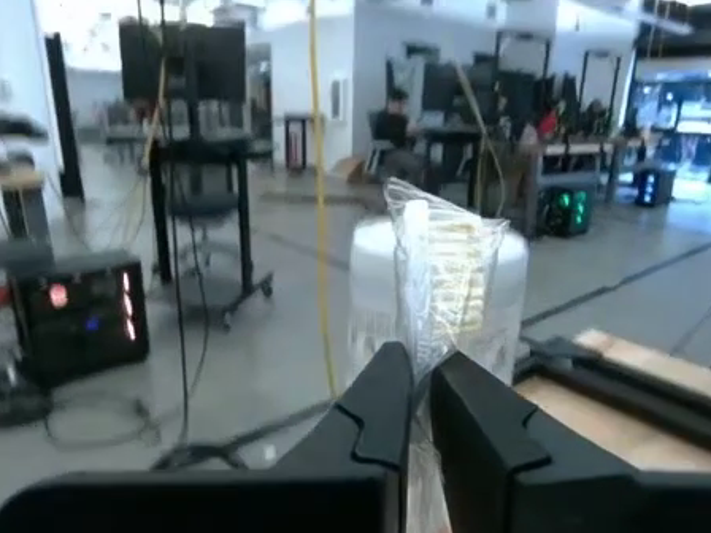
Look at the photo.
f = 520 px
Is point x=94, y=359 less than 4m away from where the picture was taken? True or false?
True.
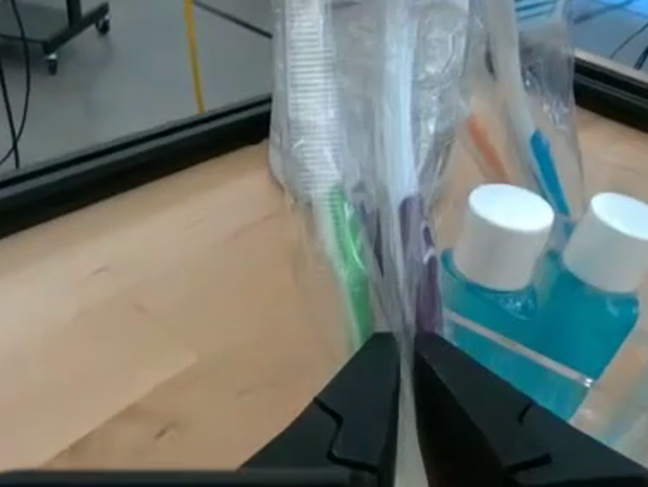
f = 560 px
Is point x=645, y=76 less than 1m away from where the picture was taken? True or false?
True.
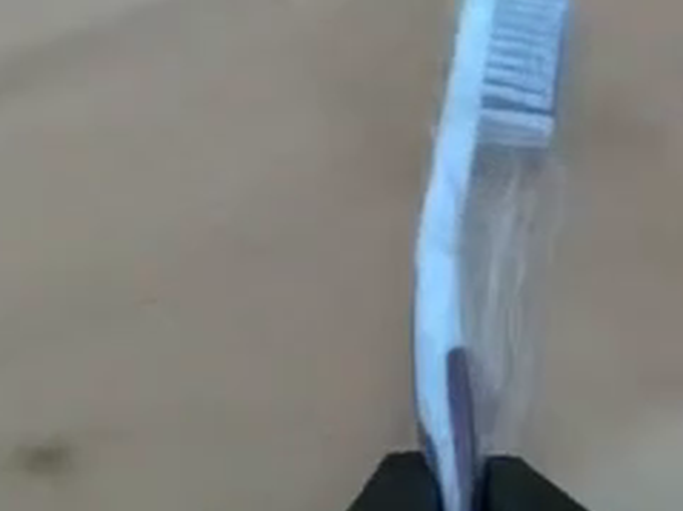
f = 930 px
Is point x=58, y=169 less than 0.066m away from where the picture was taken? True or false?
False.
